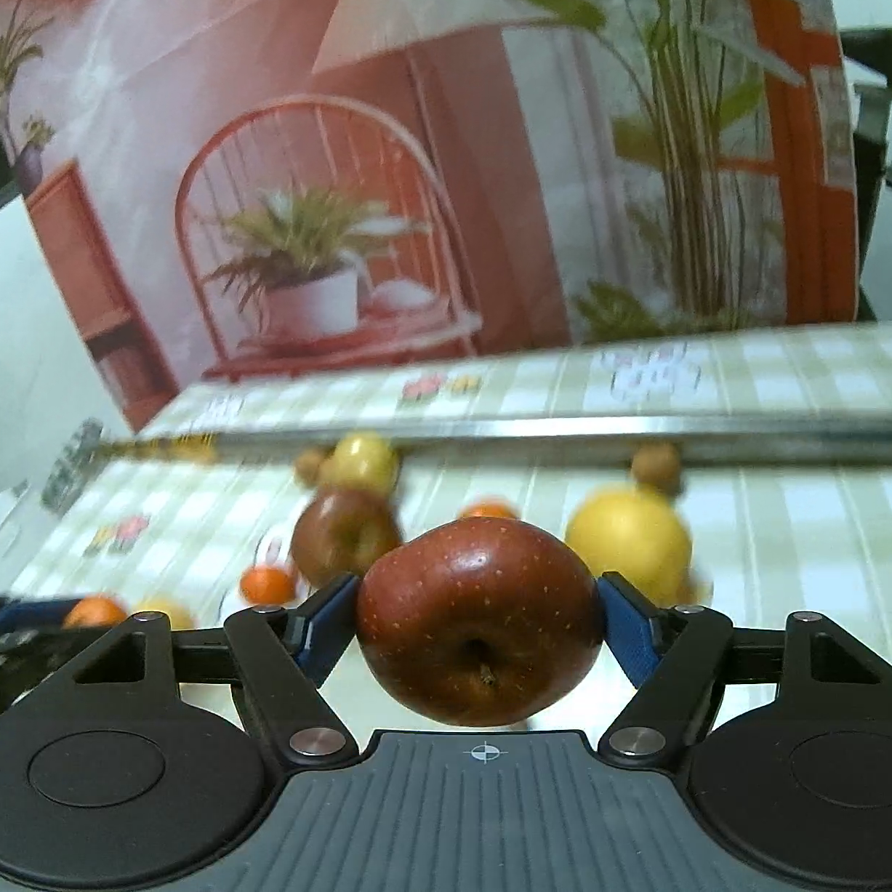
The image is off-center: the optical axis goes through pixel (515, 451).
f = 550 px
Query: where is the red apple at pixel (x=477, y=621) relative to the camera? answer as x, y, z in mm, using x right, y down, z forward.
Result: (-1, 36, 115)
